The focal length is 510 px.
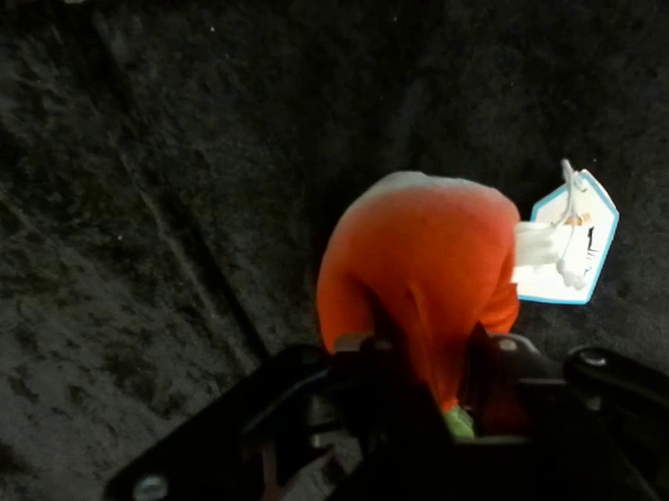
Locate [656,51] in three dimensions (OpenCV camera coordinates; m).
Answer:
(0.115, -0.072, 0.187)

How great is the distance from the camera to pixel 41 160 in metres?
0.193

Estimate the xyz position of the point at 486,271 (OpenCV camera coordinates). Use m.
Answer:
(0.043, 0.006, 0.146)

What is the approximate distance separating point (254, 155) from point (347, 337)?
0.291ft

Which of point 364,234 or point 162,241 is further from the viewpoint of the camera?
point 162,241

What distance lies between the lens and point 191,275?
8.09 inches

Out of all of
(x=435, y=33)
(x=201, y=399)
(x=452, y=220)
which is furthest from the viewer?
(x=201, y=399)

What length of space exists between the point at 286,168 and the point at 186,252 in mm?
52

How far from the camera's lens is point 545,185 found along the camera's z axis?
0.199 metres

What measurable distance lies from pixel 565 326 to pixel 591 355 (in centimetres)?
9.9

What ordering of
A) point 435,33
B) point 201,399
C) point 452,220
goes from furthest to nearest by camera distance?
point 201,399 > point 435,33 > point 452,220

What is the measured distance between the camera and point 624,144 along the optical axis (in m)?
0.195

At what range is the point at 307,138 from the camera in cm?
19.3

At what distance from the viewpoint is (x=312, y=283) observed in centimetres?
20.8

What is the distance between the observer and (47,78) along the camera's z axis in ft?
0.611

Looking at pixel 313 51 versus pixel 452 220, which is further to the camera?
pixel 313 51

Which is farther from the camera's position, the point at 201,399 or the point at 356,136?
the point at 201,399

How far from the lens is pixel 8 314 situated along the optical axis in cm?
20.9

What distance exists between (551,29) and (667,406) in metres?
0.137

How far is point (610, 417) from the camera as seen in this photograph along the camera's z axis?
0.116 metres

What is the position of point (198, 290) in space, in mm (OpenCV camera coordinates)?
(-56, 16, 207)

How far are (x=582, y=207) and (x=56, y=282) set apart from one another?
21.0 centimetres

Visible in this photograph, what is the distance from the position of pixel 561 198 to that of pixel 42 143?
198 millimetres
